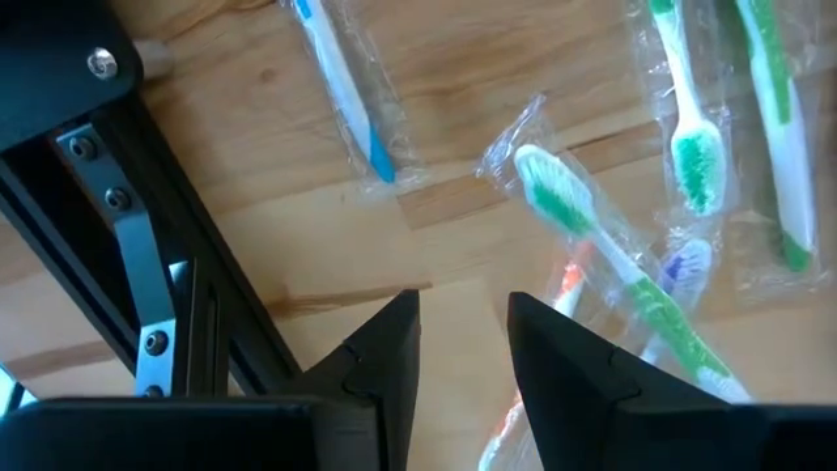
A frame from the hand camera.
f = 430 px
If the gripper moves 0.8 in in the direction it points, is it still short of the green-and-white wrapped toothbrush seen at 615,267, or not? Yes.
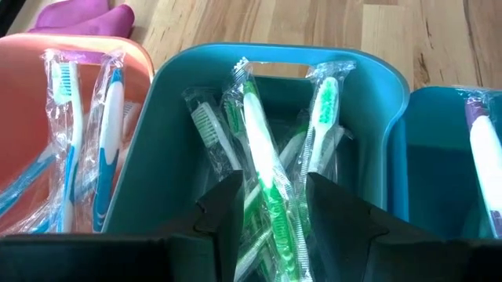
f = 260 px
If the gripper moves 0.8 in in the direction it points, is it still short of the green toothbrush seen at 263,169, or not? Yes.
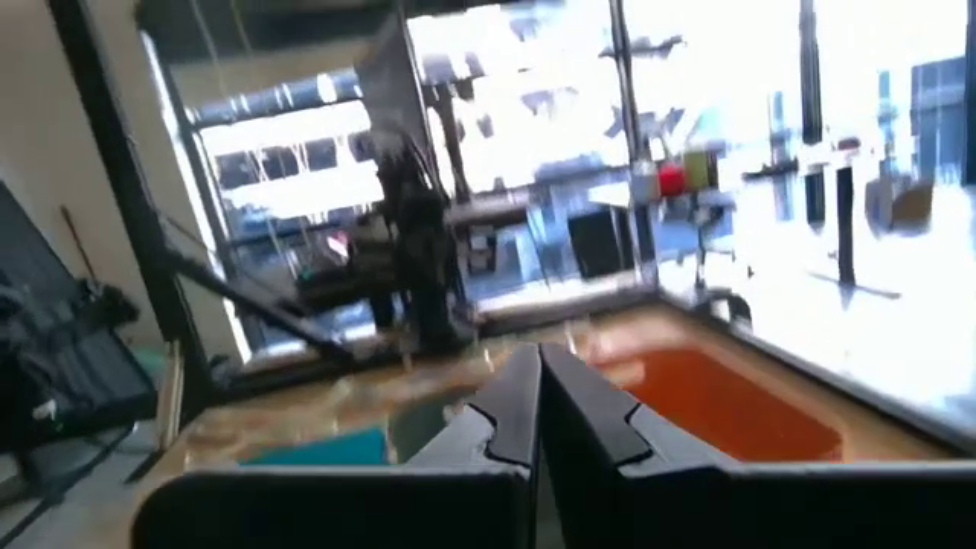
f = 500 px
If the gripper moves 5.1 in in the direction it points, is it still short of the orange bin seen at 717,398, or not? Yes.
